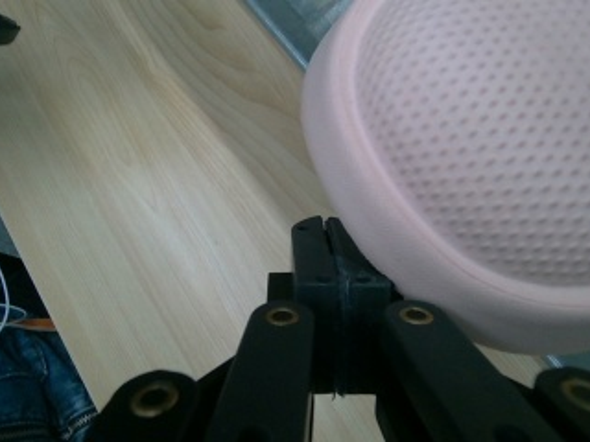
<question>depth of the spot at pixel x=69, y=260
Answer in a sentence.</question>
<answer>It's roughly 33.2 cm from the lens.</answer>
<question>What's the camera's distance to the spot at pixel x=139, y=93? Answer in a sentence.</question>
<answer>That's 34.4 cm.</answer>
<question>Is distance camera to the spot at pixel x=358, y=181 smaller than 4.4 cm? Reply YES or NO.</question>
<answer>NO.</answer>
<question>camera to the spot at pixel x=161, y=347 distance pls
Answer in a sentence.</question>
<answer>I'd say 30.5 cm.</answer>
